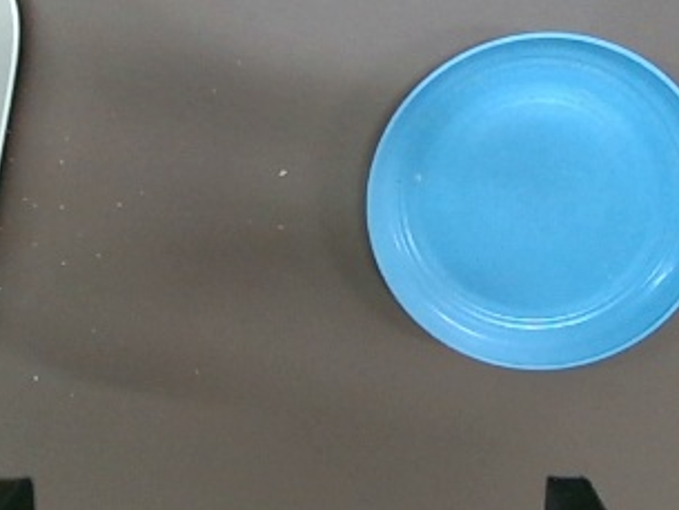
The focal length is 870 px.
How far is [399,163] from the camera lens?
498mm

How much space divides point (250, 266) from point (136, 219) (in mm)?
75

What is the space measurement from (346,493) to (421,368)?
0.335ft

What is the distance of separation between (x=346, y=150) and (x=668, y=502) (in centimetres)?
31.0

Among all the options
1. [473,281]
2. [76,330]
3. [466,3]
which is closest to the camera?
[466,3]

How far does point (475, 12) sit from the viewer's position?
1.572 ft

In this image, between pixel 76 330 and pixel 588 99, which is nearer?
pixel 588 99

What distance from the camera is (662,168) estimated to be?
489mm

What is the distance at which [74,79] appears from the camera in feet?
1.656

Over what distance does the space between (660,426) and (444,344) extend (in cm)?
14.7

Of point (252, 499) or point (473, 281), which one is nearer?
point (473, 281)

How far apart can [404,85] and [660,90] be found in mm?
143

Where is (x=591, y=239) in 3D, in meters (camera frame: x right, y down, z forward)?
(0.149, -0.010, 0.509)

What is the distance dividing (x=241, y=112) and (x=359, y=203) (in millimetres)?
89

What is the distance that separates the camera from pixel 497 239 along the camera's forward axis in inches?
20.21

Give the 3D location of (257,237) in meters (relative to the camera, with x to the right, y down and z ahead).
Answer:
(-0.050, -0.012, 0.530)

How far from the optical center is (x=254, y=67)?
0.497 m

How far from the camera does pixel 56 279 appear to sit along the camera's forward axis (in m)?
0.547

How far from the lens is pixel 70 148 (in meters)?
0.519

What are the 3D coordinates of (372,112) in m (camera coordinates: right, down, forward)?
(0.020, -0.084, 0.501)

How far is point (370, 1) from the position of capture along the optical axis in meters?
0.481

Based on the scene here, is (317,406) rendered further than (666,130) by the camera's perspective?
Yes

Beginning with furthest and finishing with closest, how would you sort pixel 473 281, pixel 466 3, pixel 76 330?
pixel 76 330
pixel 473 281
pixel 466 3
